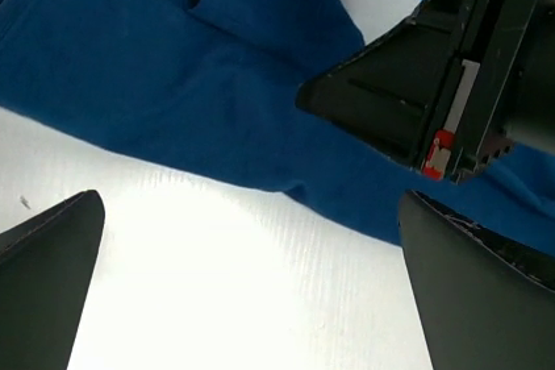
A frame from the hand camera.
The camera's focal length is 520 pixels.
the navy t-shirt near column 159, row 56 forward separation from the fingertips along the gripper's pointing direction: 0.137m.
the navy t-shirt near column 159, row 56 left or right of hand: Left.
